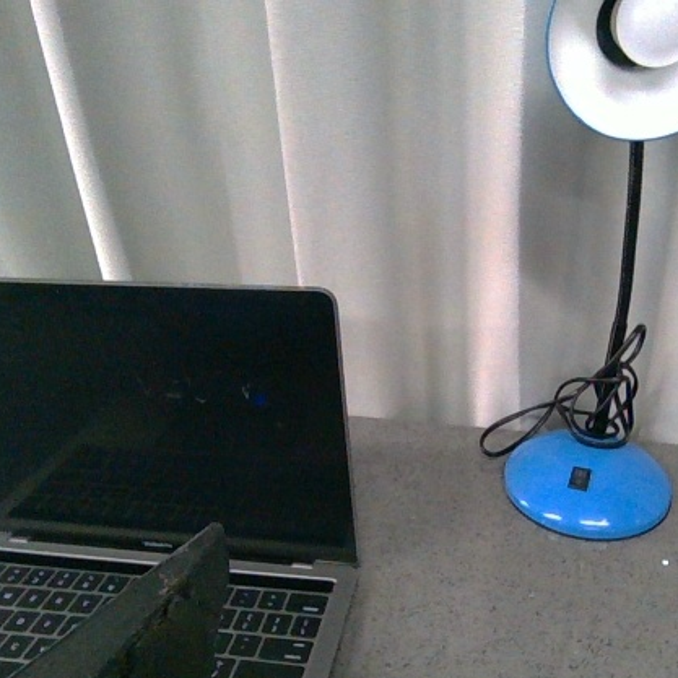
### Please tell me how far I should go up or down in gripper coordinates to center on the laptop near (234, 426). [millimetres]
Move the gripper 150 mm down.

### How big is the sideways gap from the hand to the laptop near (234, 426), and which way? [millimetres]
Roughly 131 mm left.

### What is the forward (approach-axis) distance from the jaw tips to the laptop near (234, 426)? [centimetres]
26.7 cm more.

